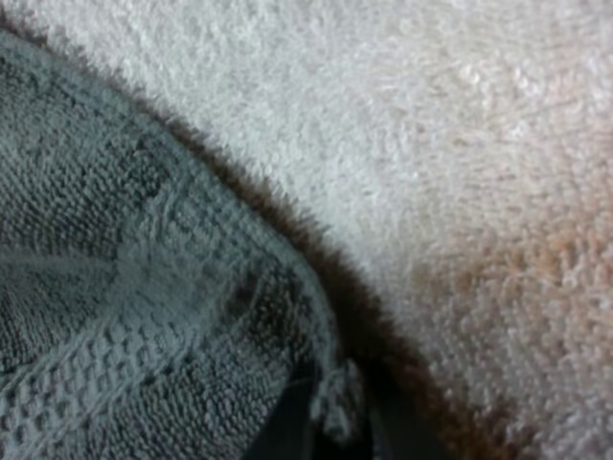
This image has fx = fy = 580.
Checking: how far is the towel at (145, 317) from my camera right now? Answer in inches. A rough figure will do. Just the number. 6
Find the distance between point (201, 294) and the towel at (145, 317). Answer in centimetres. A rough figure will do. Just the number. 2
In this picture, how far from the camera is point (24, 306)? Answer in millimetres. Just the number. 156
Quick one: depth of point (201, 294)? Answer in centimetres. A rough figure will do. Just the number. 13
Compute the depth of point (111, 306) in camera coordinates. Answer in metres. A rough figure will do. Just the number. 0.15
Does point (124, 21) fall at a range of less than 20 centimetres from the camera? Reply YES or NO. YES
